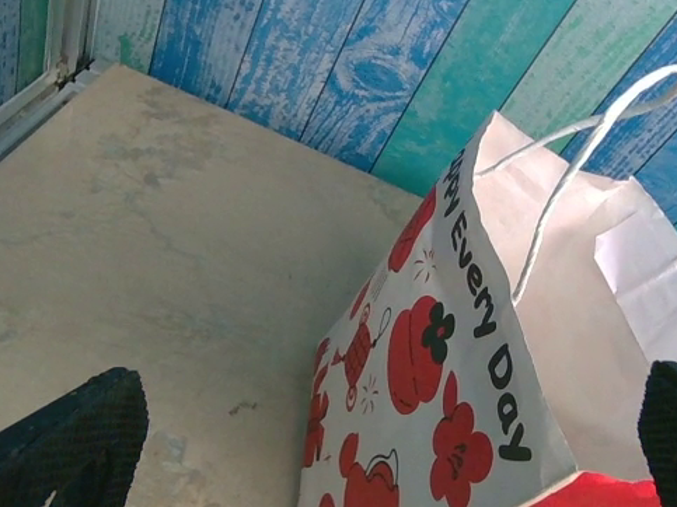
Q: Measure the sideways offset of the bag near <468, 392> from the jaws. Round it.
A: Right: 3 cm
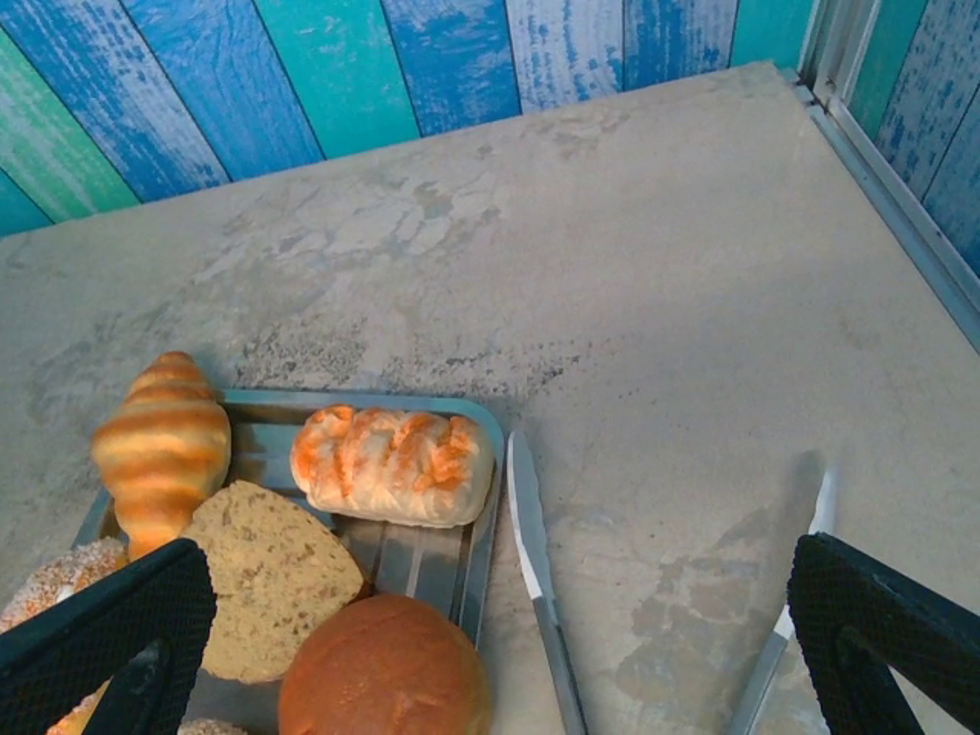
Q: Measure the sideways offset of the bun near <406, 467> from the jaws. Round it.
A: Left: 5 cm
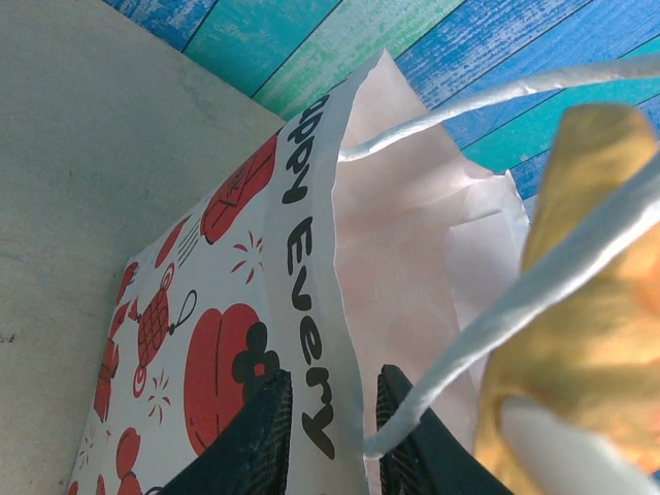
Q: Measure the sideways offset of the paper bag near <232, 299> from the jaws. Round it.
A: Left: 4 cm
